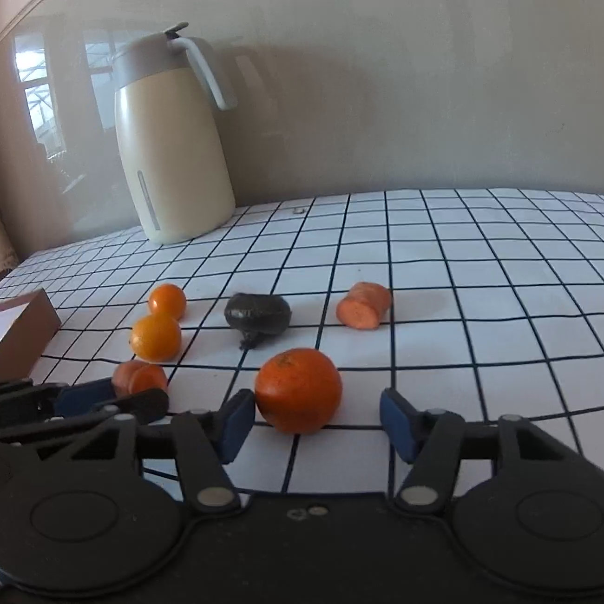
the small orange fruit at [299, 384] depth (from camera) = 6.0 in
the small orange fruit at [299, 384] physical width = 1.6 in
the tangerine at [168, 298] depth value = 9.9 in
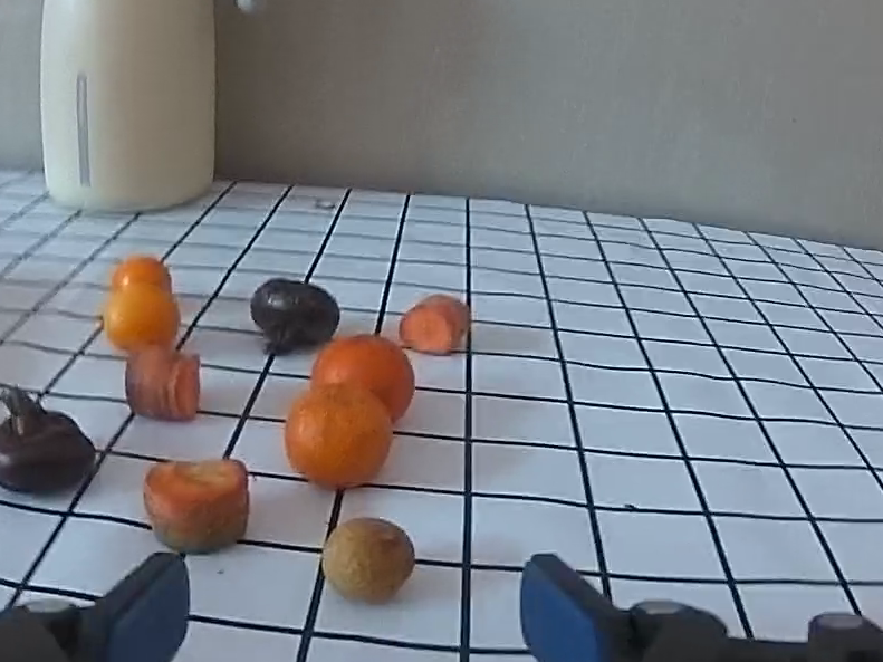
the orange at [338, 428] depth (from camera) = 11.6 in
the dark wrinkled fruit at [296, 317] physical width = 1.6 in
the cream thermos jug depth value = 21.2 in
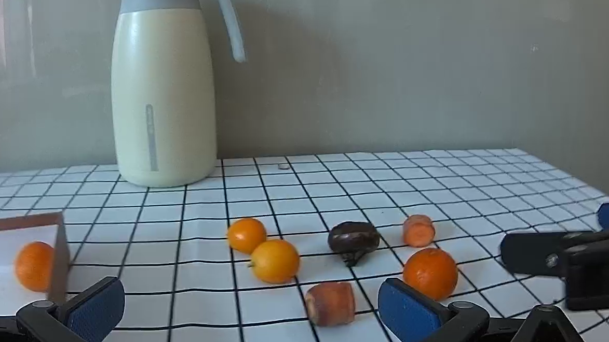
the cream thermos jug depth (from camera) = 16.5 in
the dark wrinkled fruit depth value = 12.0 in
